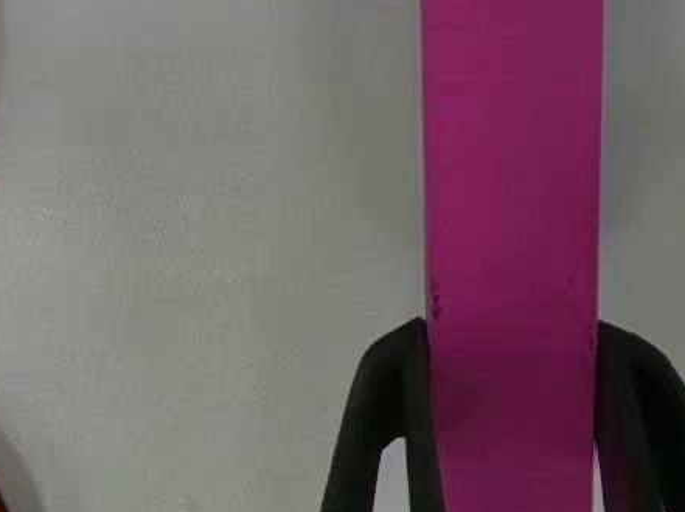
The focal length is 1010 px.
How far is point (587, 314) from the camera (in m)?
0.112
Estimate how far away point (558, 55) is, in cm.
10.2
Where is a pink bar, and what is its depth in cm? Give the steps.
Pixel: (513, 128)
Opposite edges: (427, 328), (597, 328)
Size in pixels = 597 − 427 = 170 px
Physical size ≈ 1.9 cm
Depth = focal length × physical size ÷ size in pixels = 1010 × 1.9 ÷ 170 = 11.3 cm
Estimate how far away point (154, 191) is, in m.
0.131
